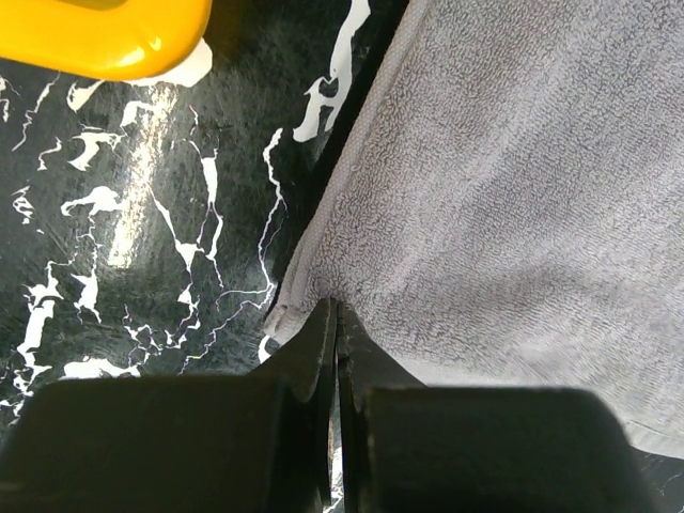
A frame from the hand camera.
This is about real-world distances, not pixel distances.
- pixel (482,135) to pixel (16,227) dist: 173 mm
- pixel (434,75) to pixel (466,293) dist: 90 mm
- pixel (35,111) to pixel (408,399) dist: 157 mm
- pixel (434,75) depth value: 147 mm
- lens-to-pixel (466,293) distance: 182 mm
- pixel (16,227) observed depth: 147 mm
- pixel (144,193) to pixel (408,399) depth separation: 116 mm
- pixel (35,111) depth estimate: 134 mm
